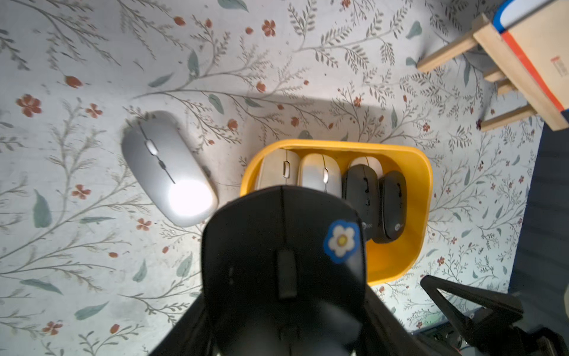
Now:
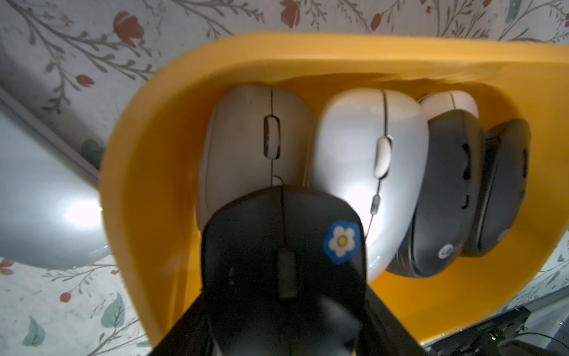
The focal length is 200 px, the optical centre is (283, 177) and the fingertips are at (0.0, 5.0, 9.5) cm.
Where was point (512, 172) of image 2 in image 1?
[392, 193]
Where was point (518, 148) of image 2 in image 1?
[394, 182]
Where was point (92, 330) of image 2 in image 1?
[170, 276]
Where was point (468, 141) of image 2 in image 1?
[366, 176]
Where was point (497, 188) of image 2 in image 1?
[386, 199]
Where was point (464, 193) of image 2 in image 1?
[366, 198]
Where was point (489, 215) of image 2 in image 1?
[385, 213]
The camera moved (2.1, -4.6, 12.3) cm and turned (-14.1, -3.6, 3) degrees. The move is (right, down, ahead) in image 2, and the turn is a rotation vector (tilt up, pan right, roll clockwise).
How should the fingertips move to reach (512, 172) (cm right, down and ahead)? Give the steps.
Match in image 1: (392, 193)
Lens distortion: small
With the camera's turn undone = (392, 193) rotated by (14.1, 3.6, -3) degrees = (410, 137)
Shift in x = 410 − 512 = -102 px
Pixels from centre = 410 − 283 = 127 px
Depth = (focal length × move right − pixels from centre × move ahead) / shift = (200 × 2.1 − 127 × 12.3) / (-102) = (420 − 1562.1) / (-102) = -1142.1 / (-102) = 11.2 cm
Right of the camera = (x − centre x) × depth / focal length = (512 − 283) × 11.2 / 200 = 12.8 cm
Down from the camera = (y − centre y) × depth / focal length = (172 − 177) × 11.2 / 200 = -0.3 cm
From the fingertips = (right, down, depth) − fingertips = (12.8, -0.3, 11.2) − (0.0, 5.0, 9.5) = (12.8, -5.3, 1.7) cm
Is that point where the fingertips would close? no
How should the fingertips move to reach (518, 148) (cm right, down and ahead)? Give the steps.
Match in image 1: (394, 182)
Lens distortion: small
With the camera's turn undone = (394, 182) rotated by (14.1, 3.6, -3) degrees = (413, 125)
Shift in x = 413 − 518 = -105 px
Pixels from centre = 413 − 283 = 130 px
Depth = (focal length × move right − pixels from centre × move ahead) / shift = (200 × 2.1 − 130 × 12.3) / (-105) = (420 − 1599) / (-105) = -1179 / (-105) = 11.2 cm
Right of the camera ≈ 13.3 cm
Down from the camera ≈ -1.5 cm
From the fingertips = (right, down, depth) − fingertips = (13.3, -1.5, 11.2) − (0.0, 5.0, 9.5) = (13.3, -6.5, 1.7) cm
Is that point where the fingertips would close? no
